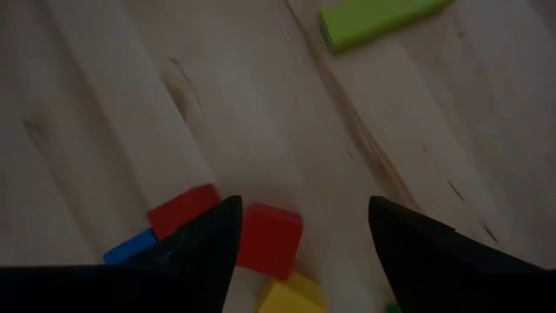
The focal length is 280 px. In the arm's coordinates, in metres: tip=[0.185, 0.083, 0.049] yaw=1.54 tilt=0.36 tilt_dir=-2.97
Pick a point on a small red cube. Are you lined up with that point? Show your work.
Small red cube: at (271, 241)
Spot straight below the gripper: (305, 188)
Offset right in the picture ≈ -0.017 m
Offset up in the picture ≈ -0.024 m
Picture right, in the arm's axes = (cos(yaw), sin(yaw)) = (cos(1.54), sin(1.54)) = (0.031, 1.000)
Picture up, in the arm's axes = (-sin(yaw), cos(yaw)) = (-1.000, 0.031)
Move = offset right · picture right + offset up · picture up = -0.017 · (0.031, 1.000) + (-0.024) · (-1.000, 0.031) = (0.023, -0.018) m
Goal = tip + move = (0.185, 0.083) + (0.023, -0.018) = (0.208, 0.065) m
Distance to move = √(0.023² + (-0.018)²) = 0.029 m
Lined up (within 0.02 m)? 0.029 ≥ 0.02, so no
